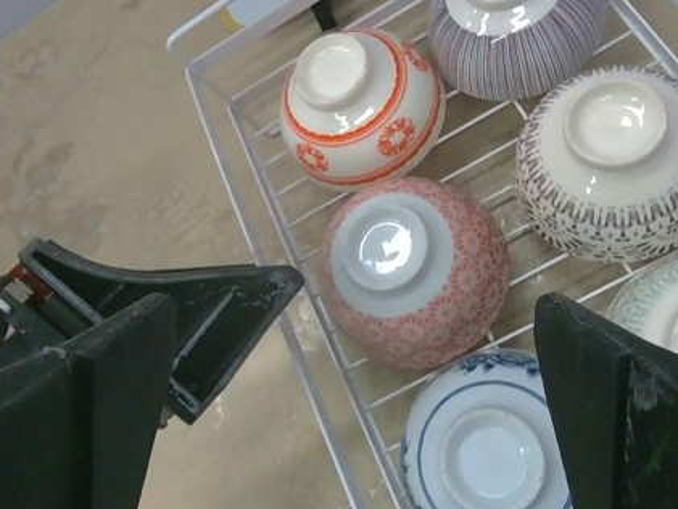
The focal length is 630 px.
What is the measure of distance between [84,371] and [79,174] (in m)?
0.518

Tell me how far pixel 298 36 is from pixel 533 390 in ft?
1.165

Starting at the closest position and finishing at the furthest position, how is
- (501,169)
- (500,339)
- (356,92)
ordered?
(356,92), (500,339), (501,169)

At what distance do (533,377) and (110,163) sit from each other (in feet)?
1.372

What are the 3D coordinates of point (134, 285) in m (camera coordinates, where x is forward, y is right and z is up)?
(0.267, -0.085, -0.013)

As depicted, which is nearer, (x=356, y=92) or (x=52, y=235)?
(x=356, y=92)

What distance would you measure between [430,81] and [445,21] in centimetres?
3.6

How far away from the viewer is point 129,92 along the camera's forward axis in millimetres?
579

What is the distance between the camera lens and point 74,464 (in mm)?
100

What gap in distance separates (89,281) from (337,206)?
0.236 meters

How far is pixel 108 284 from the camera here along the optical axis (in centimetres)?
26.4

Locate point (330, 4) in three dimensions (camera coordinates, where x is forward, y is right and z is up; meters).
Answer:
(0.515, -0.006, 0.206)

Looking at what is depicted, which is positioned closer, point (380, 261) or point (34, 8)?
point (380, 261)

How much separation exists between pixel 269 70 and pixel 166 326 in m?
0.418

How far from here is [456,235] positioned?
0.335 m

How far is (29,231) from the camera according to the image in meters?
0.581

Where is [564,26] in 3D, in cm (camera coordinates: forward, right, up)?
(35.4, 12.9, 13.1)

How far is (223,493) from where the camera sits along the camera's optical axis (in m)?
0.445

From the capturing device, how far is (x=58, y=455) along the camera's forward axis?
0.094 m

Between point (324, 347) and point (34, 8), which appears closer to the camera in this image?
point (324, 347)

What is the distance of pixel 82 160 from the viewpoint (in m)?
0.579

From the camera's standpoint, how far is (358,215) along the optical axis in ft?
1.156

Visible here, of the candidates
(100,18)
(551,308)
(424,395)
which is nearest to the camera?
(551,308)
